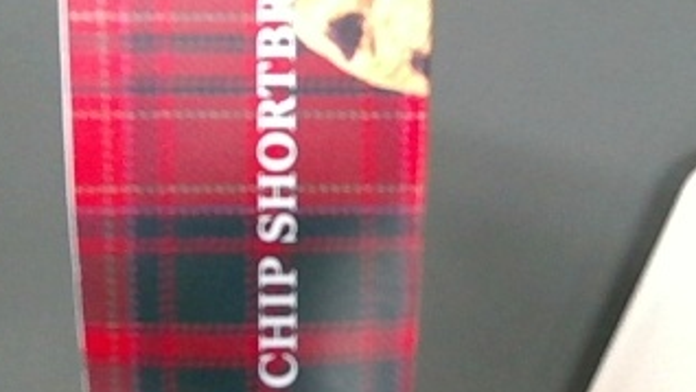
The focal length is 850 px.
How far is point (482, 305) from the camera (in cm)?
47.0
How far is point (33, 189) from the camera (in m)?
0.464
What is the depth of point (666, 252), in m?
0.453
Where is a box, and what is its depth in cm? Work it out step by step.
Position in the image: (244, 244)
Opposite edges: (75, 270), (421, 270)
Apparent size = 421 - 75 = 346 px
Physical size ≈ 3.8 cm
Distance from the camera = focal length * physical size / apparent size = 850 * 3.8 / 346 = 9.3 cm
